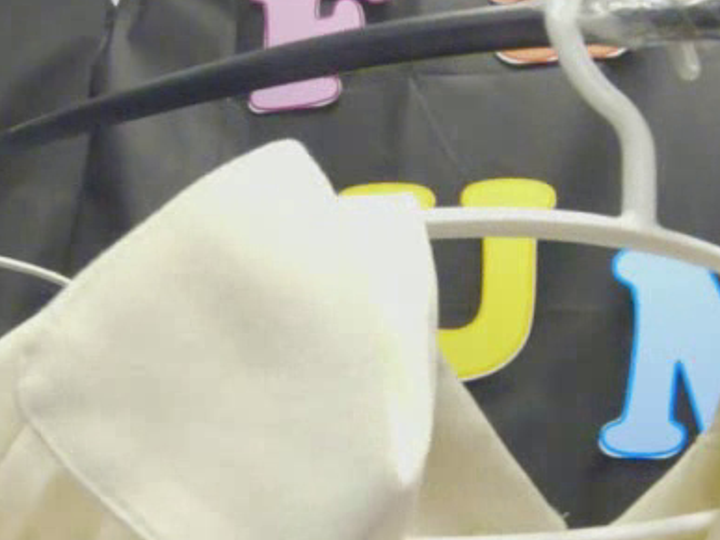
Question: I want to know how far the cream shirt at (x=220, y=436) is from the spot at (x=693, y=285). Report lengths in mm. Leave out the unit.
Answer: 771

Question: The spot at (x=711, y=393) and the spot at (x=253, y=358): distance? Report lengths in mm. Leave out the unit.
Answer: 766

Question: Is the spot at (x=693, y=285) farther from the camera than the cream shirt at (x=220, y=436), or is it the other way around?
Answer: spot at (x=693, y=285)

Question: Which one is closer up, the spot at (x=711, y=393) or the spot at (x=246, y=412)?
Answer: spot at (x=246, y=412)

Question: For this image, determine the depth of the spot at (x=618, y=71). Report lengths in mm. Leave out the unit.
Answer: 823

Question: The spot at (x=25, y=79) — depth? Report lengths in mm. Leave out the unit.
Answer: 982

